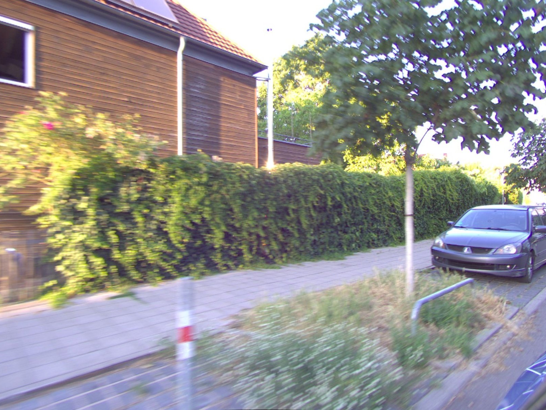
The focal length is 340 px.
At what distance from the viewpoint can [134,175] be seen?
238 inches

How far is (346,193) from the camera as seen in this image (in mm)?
9619

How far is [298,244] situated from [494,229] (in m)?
4.13

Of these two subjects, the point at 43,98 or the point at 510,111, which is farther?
the point at 43,98

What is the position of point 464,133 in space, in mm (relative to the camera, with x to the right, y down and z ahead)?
(2241, -803, 4021)

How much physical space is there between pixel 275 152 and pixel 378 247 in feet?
15.9

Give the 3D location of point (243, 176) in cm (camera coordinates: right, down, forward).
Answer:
(-64, -58, 723)

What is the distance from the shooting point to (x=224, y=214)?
728 cm

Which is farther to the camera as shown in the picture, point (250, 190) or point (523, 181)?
point (523, 181)

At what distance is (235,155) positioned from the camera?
10971mm

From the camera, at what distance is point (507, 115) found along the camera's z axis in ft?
12.8

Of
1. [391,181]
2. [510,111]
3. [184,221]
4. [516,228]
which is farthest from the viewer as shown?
[391,181]

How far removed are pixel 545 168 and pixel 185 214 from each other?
13541 mm

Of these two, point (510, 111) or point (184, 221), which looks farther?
point (184, 221)

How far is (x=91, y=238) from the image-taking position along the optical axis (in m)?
5.27

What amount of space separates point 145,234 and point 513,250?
664 cm

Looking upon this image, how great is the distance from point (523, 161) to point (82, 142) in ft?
48.4

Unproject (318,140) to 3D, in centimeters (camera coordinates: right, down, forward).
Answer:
(58, -79, 432)

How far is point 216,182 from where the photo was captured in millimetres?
6801

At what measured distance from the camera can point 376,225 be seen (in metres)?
10.9

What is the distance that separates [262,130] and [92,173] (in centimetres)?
781

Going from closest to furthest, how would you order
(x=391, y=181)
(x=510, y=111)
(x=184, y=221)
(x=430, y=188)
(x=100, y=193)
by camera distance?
(x=510, y=111) < (x=100, y=193) < (x=184, y=221) < (x=391, y=181) < (x=430, y=188)

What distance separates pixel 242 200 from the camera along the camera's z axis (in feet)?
23.3
